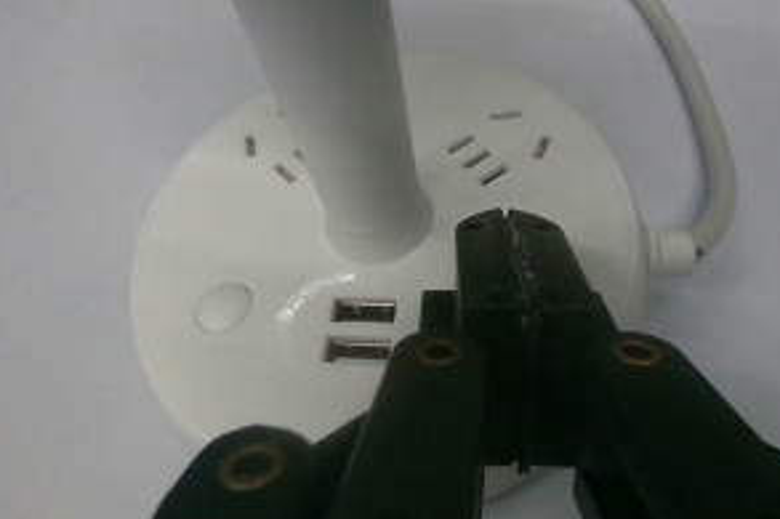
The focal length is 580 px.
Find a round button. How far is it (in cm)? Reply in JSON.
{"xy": [222, 307], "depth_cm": 12.3}
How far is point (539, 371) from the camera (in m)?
0.08
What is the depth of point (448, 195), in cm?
13.4
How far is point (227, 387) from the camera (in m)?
0.11
